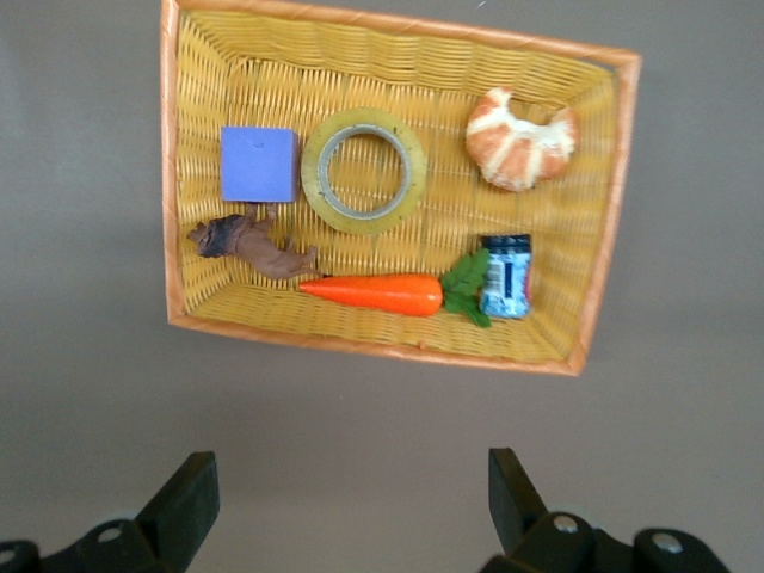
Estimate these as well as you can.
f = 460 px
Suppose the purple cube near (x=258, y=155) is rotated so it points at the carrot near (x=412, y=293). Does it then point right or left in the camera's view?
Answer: right
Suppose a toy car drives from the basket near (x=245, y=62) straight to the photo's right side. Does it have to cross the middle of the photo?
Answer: yes
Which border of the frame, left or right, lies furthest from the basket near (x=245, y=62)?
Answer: right
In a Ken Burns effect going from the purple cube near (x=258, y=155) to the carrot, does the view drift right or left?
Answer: right
